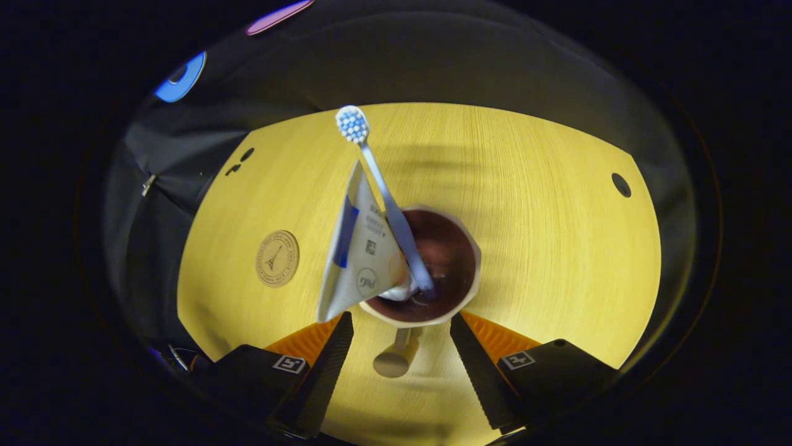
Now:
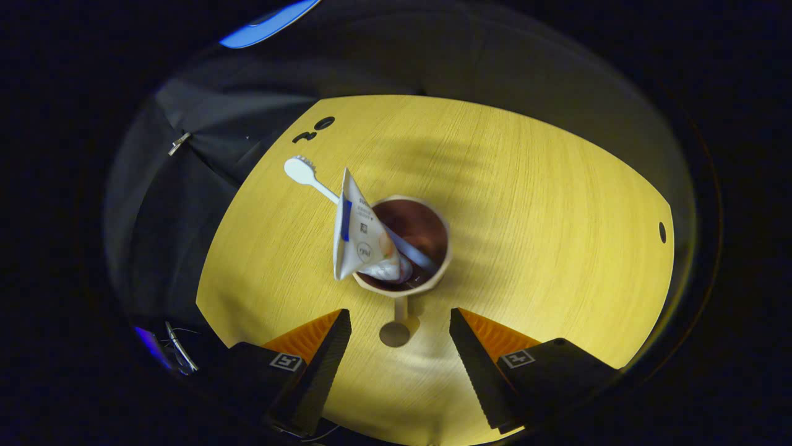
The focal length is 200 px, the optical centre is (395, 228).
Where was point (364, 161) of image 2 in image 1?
[262, 182]
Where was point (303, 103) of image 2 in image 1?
[238, 136]
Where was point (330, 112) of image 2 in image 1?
[255, 142]
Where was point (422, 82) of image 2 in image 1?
[307, 101]
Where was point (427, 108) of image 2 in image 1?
[315, 123]
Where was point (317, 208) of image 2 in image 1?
[234, 225]
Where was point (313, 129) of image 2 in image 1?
[239, 161]
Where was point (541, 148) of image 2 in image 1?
[412, 129]
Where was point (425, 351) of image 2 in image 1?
hidden
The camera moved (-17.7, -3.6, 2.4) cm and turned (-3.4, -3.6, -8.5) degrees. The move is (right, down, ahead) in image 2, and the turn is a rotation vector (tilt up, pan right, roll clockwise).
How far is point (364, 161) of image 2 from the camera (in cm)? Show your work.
In image 1: (262, 182)
Lens distortion: too large to triangulate
Depth ≈ 30.9 cm
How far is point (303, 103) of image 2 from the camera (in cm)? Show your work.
In image 1: (238, 136)
Lens distortion: too large to triangulate
Depth ≈ 41.9 cm
